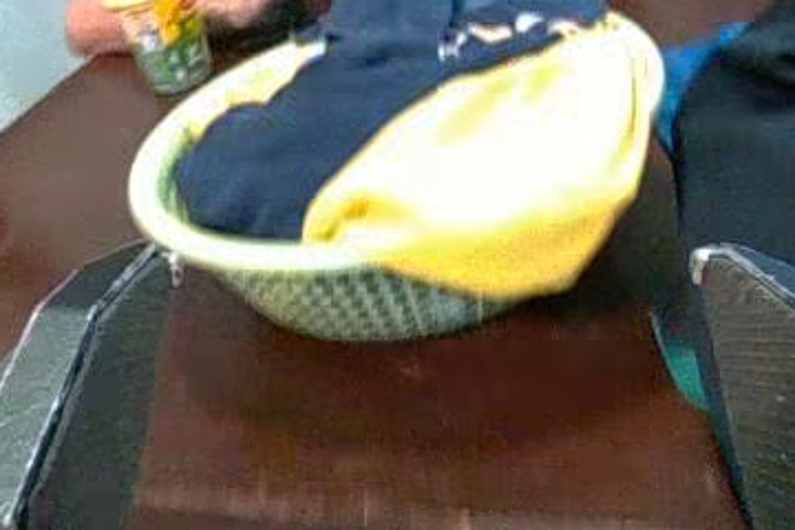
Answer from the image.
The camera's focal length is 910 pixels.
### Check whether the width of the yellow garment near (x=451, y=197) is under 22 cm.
Yes

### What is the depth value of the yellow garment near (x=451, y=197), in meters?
The depth is 0.318 m.

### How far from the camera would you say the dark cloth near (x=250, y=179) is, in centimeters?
About 41.4 cm.

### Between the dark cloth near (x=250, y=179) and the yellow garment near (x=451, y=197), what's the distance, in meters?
Close to 0.128 m.

